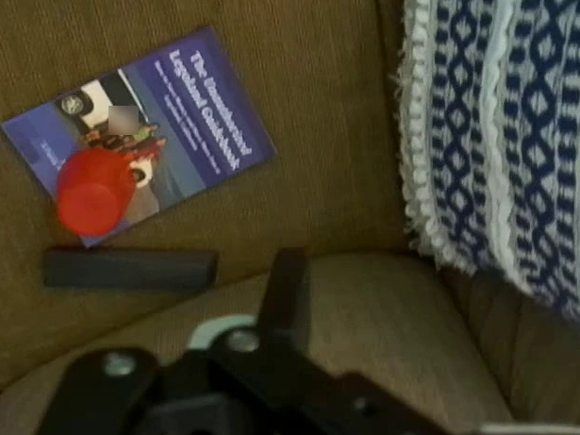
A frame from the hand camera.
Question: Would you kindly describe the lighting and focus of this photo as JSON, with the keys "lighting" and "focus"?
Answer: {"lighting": "dim, indoor", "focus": "somewhat soft"}

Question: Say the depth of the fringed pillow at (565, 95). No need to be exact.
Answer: Its depth is about 49 centimetres.

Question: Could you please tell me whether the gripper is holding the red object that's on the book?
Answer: No, it isn't.

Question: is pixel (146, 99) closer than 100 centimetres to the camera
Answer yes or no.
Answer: yes

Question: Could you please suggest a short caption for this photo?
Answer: A guidebook and other items on a brown couch

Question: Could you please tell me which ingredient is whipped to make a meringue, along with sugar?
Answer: Egg whites

